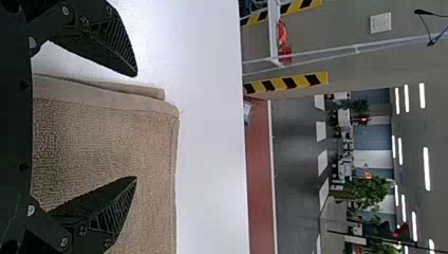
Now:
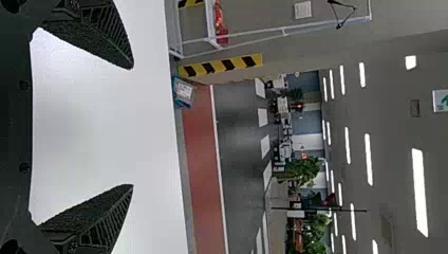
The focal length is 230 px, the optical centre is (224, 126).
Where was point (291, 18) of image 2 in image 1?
[365, 32]
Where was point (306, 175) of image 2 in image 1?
[371, 198]
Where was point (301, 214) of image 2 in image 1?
[362, 241]
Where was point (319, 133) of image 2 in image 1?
[388, 150]
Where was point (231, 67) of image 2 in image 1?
[293, 85]
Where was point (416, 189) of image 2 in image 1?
out of view
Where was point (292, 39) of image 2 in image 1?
[365, 56]
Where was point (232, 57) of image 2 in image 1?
[295, 75]
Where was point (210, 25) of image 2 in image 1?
[273, 45]
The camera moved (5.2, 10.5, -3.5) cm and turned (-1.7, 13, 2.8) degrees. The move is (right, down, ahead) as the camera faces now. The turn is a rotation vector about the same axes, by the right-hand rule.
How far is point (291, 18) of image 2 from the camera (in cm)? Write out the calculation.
Same point in image 1: (365, 32)
Lens distortion: small
With the camera's turn undone = (365, 32) rotated by (1.7, -13, -2.8) degrees = (298, 29)
Parallax in y = 29 - 18 = 11 px
Pixels from centre = 29 - 126 = -97 px
Depth = (focal length * move down - pixels from centre * move ahead) / parallax = (230 * 10.5 - (-97) * (-3.5)) / 11 = (2415 - 339.5) / 11 = 2075.5 / 11 = 188.7 cm
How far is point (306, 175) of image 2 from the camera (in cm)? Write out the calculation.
Same point in image 1: (371, 198)
Lens distortion: small
With the camera's turn undone = (371, 198) rotated by (1.7, -13, -2.8) degrees = (308, 178)
Parallax in y = 178 - 175 = 3 px, too small to triangulate
Depth by eye ~ 872.4 cm
